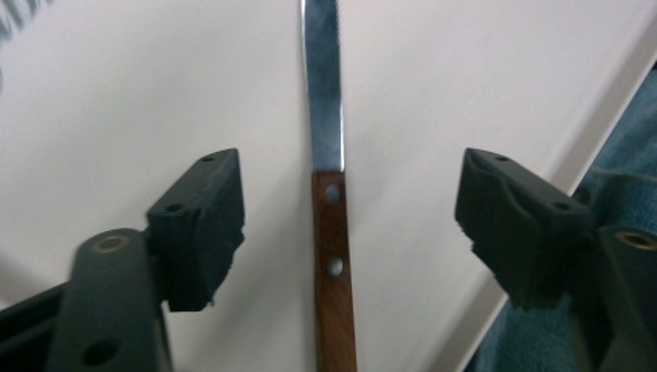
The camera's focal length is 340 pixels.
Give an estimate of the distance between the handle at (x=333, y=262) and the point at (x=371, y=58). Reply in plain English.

The distance from the handle at (x=333, y=262) to the point at (x=371, y=58) is 0.088 m.

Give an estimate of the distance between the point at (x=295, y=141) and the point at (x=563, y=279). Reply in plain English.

The distance from the point at (x=295, y=141) to the point at (x=563, y=279) is 0.099 m.

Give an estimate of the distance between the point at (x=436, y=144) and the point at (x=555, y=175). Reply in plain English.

The distance from the point at (x=436, y=144) to the point at (x=555, y=175) is 0.065 m.

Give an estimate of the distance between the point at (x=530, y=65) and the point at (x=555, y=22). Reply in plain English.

The distance from the point at (x=530, y=65) to the point at (x=555, y=22) is 0.029 m.

